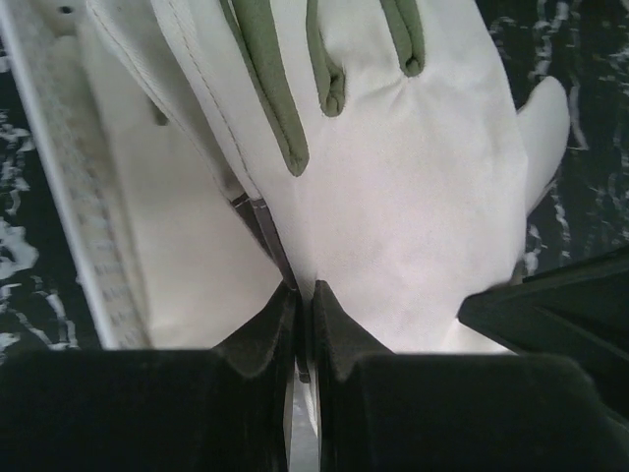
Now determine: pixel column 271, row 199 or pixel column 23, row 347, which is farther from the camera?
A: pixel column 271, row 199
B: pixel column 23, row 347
B
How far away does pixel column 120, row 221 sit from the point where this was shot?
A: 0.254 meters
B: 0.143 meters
A
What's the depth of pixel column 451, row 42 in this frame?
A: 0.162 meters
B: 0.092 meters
A
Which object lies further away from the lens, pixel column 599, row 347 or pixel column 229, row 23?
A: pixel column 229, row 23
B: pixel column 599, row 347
B
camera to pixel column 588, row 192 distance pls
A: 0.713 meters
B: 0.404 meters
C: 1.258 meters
B
